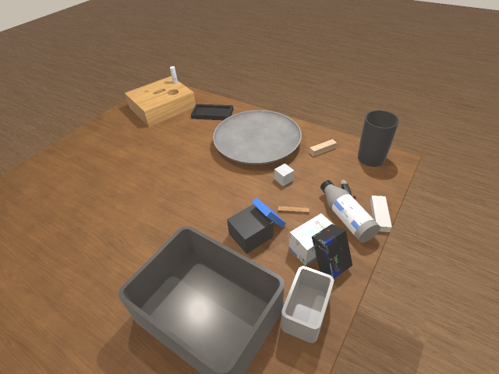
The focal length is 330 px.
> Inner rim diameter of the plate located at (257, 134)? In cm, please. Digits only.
24.3
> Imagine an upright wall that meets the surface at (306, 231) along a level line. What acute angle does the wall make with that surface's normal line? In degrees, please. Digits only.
0
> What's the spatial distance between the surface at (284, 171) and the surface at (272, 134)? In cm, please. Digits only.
20.6
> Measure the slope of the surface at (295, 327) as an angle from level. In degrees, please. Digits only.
90
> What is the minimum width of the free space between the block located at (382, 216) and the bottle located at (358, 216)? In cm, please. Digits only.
0.7
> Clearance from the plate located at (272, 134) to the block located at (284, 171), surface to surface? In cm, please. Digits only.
2.5
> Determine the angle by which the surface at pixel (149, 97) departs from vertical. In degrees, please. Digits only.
89
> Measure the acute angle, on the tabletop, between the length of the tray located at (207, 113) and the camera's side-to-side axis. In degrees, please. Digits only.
8
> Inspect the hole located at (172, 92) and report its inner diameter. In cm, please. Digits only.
3.7
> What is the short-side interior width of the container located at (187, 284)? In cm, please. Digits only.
16.3
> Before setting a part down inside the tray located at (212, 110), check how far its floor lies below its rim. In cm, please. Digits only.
0.8
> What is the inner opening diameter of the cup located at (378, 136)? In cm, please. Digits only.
7.4
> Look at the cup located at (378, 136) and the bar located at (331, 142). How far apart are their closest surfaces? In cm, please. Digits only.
6.1
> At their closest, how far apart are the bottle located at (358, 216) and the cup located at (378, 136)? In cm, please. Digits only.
14.0
